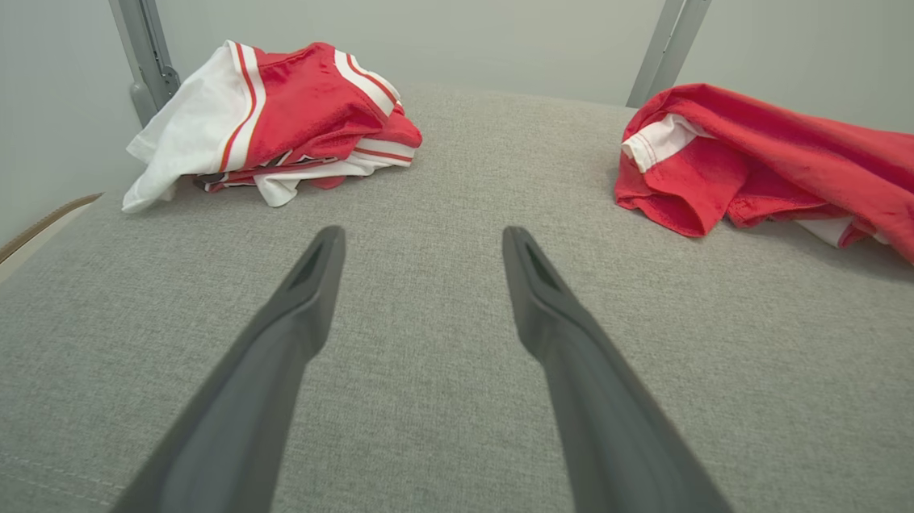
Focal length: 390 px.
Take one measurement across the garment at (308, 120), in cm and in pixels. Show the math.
Real span ≈ 19.6 cm
Edges: (145, 127), (405, 117)
Span in pixels = √((405 - 145)² + (127 - 117)²) = 260 px
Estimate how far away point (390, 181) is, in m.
0.30
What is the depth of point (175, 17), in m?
0.79
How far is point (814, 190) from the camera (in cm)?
24.7
